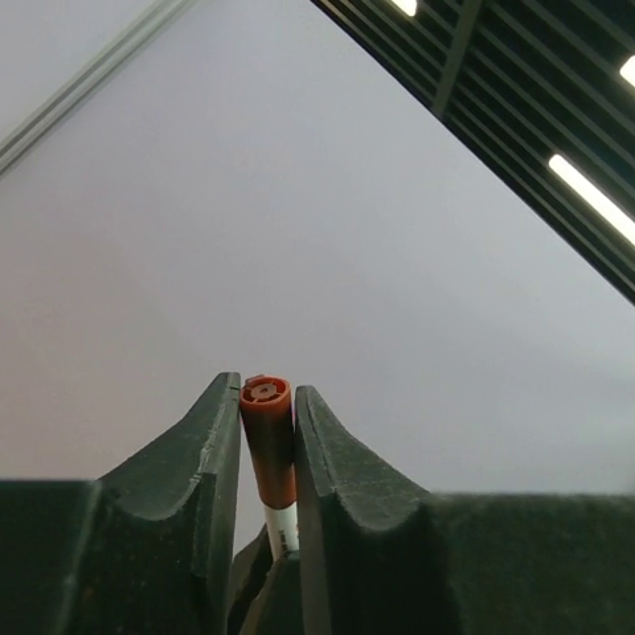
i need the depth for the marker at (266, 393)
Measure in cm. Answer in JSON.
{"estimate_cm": 13.5}
